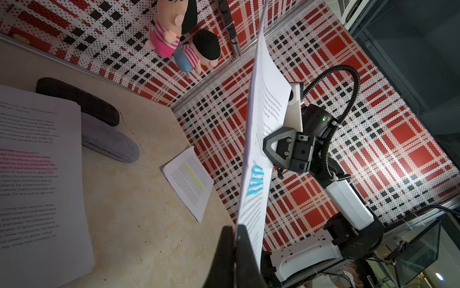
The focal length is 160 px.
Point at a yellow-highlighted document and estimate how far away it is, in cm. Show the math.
Pixel: (187, 176)
Edge pixels: (176, 157), (207, 201)
Size in pixels = √((207 - 176)² + (201 - 157)²) = 54 px
True size ≈ 21.5 cm
Distance from the camera = focal length × true size / size in pixels = 160 × 21.5 / 54 = 63.7 cm
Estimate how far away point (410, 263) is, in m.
0.602
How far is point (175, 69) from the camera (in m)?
0.731
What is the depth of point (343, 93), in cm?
75.9
